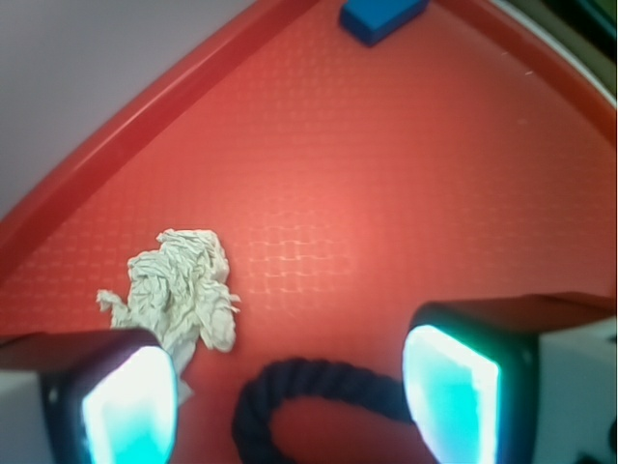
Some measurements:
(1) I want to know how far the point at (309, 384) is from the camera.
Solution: about 148 mm
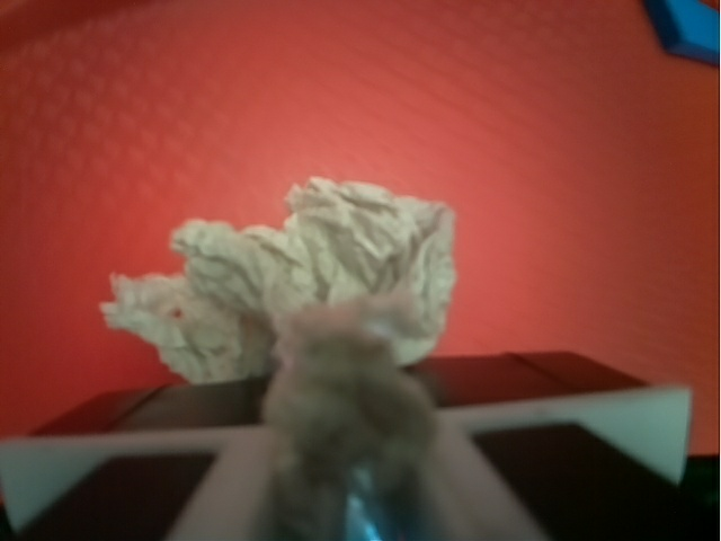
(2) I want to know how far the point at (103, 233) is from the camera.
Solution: about 109 mm
